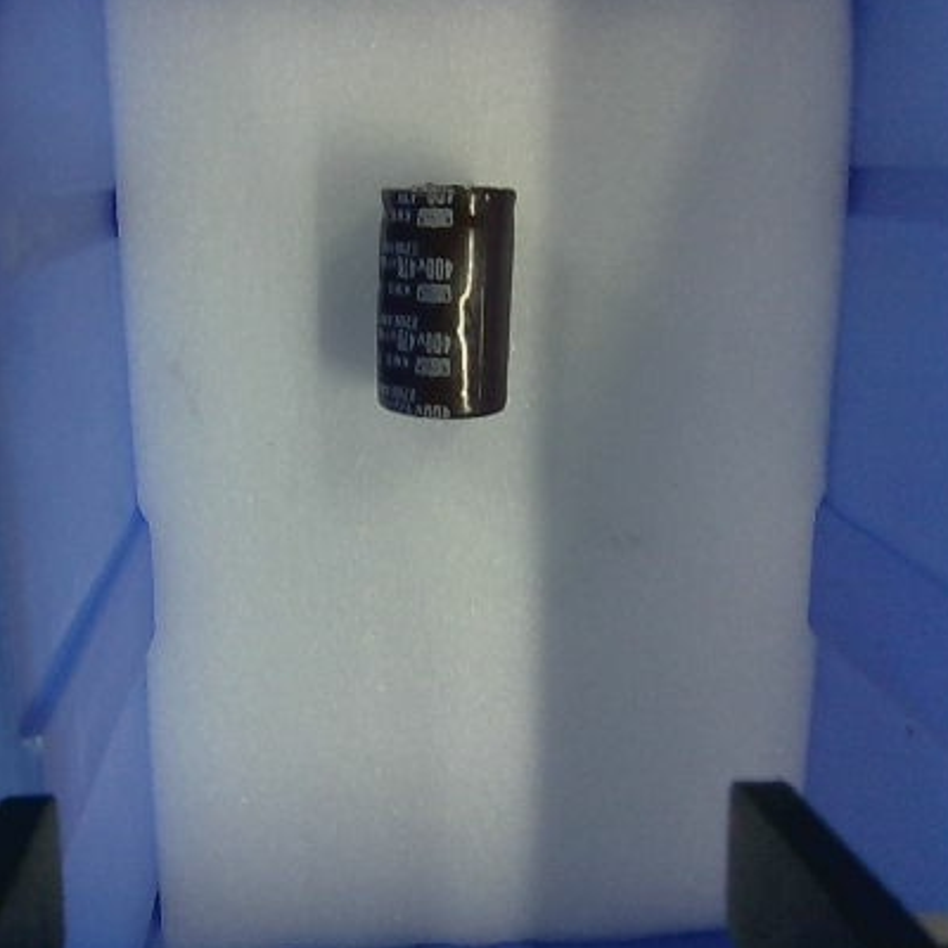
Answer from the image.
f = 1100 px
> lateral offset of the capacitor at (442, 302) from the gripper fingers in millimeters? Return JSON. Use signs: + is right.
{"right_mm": 18}
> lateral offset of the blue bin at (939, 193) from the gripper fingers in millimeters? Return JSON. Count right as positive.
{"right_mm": 127}
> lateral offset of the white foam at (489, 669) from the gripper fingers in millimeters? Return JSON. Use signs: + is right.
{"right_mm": 38}
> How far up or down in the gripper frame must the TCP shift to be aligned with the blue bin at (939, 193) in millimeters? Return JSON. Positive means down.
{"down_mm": -98}
